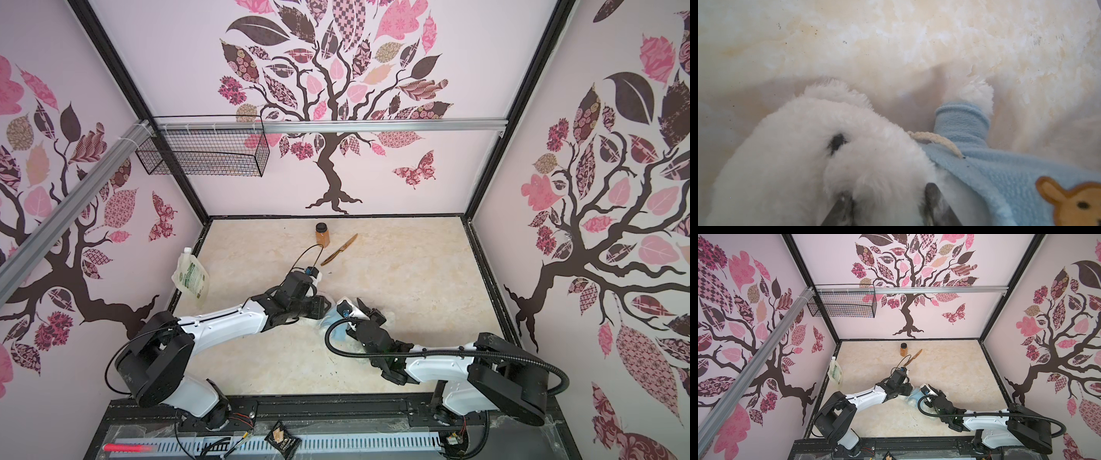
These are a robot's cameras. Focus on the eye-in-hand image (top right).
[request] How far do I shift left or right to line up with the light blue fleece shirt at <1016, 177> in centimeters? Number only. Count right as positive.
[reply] 7.0
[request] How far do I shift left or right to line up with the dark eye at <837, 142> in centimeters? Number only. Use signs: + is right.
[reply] -2.6
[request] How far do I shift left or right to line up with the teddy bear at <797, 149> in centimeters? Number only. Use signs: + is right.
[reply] -4.4
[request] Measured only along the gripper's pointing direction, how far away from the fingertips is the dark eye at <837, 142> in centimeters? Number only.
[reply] 1.1
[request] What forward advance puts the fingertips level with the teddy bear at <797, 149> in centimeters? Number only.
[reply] 0.6
